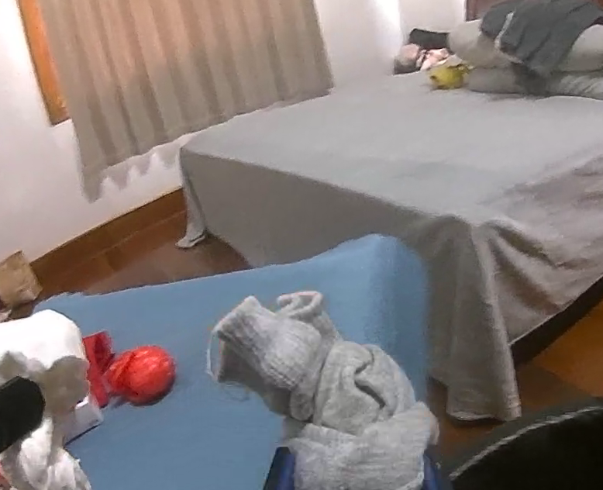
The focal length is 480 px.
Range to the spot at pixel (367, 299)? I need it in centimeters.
49.3 cm

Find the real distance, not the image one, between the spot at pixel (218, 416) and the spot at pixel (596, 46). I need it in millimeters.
1727 mm

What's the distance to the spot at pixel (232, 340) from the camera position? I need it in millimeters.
111 mm

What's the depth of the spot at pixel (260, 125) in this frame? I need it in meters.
1.961 m

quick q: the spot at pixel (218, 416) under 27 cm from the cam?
no

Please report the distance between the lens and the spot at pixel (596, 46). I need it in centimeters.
136.8 cm

